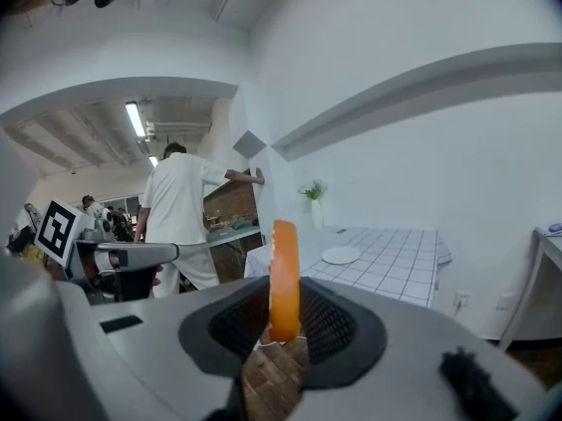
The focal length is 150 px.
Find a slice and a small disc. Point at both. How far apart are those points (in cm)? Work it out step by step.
Slice: pixel (283, 281), depth ≈ 10.2 cm
Small disc: pixel (342, 257), depth ≈ 55.7 cm
Offset in the image plane ≈ 27.6 cm
Depth offset = 55.7 - 10.2 = 45.5 cm
Straight-line distance = √(offset in the image plane² + depth offset²) = √(27.6² + 45.5²) = 53.2 cm
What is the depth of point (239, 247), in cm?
282.3
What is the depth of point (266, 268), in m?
0.637
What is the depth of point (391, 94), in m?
0.579
